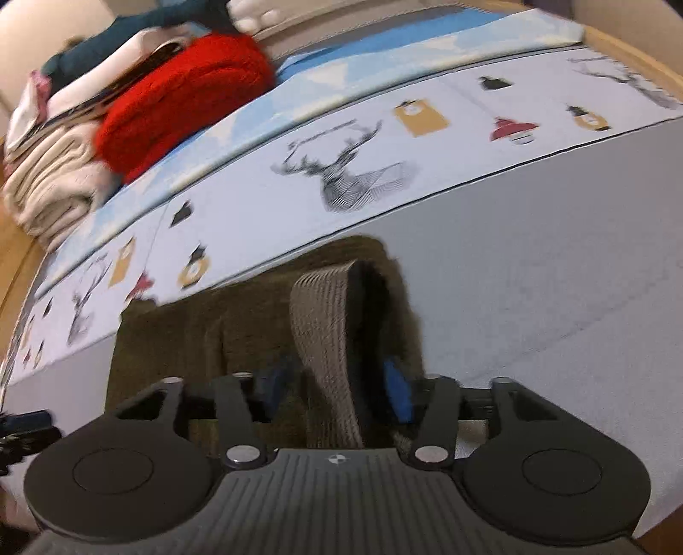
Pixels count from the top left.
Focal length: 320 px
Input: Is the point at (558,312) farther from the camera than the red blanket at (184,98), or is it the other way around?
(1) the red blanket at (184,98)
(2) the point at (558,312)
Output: (1) the red blanket at (184,98)
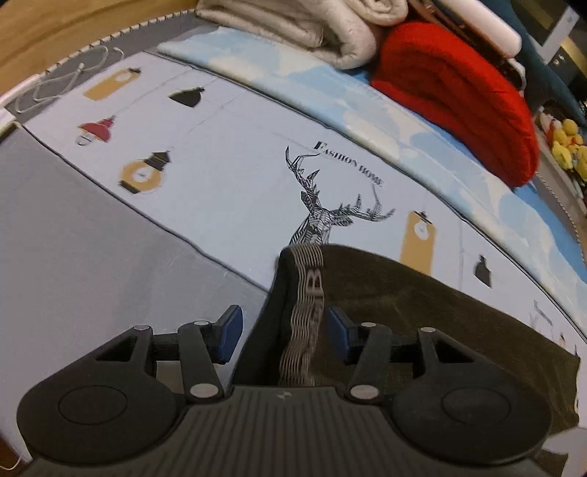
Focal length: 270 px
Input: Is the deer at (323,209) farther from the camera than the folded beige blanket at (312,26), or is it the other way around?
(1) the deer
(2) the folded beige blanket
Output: (2) the folded beige blanket
